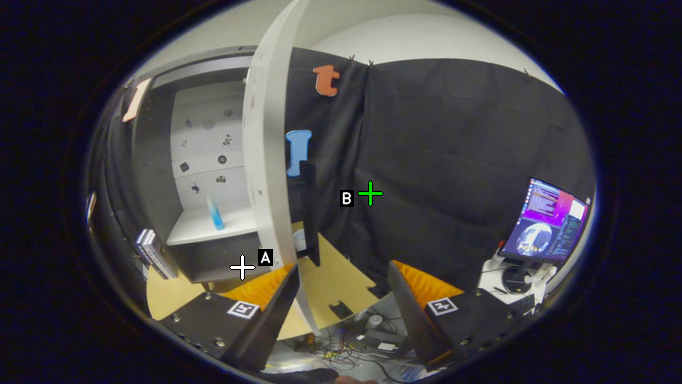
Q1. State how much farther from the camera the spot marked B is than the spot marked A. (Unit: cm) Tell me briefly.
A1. The gap is 67.7 cm.

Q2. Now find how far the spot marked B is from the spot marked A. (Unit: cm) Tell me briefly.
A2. About 92.7 cm.

